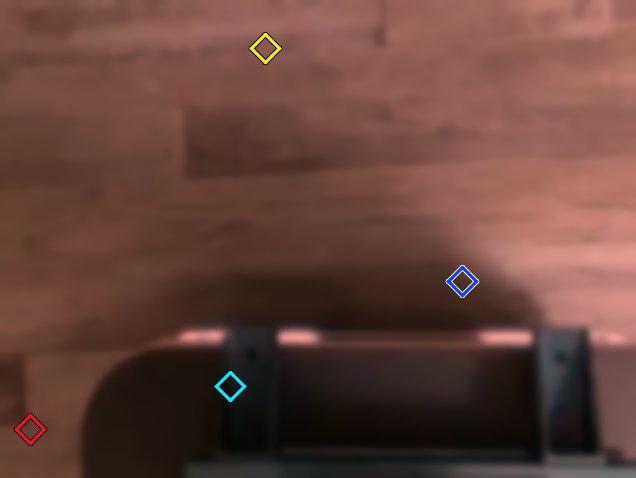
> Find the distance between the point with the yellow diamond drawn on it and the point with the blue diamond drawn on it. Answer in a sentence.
I'd say 356 mm.
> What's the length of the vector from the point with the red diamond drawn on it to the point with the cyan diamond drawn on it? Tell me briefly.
Looks like 459 mm.
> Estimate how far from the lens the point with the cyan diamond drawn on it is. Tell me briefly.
645 mm or so.
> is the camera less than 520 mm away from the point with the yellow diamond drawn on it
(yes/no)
no
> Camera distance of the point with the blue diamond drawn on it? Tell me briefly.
Approximately 973 mm.
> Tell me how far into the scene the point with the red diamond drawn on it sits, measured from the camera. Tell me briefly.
Around 1003 mm.
